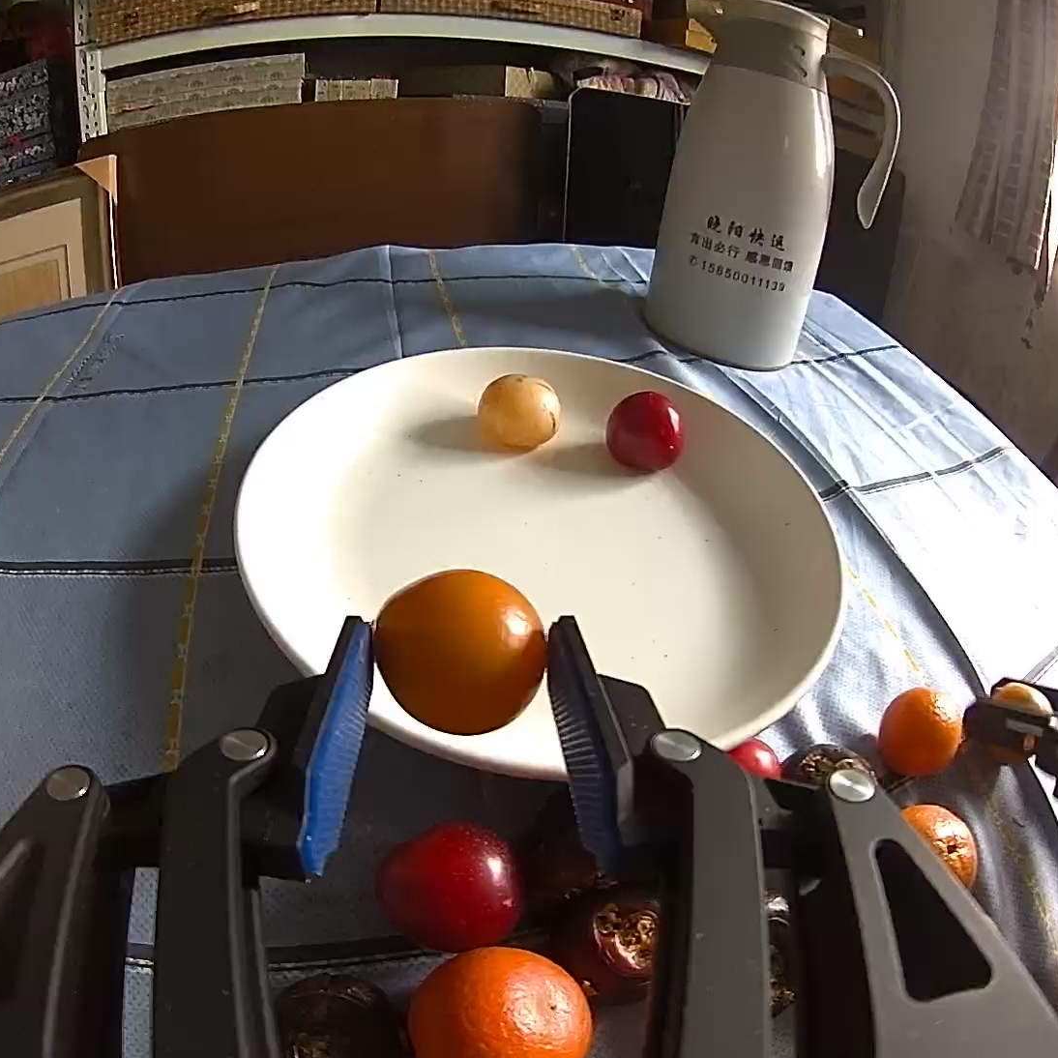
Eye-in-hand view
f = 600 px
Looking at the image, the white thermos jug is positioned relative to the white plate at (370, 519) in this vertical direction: up.
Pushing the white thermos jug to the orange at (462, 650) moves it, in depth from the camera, closer
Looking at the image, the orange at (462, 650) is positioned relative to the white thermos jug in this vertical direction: down.
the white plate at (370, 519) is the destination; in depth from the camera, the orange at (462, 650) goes farther
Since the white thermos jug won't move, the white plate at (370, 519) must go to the right in the image to meet it.
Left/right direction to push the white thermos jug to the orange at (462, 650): left.
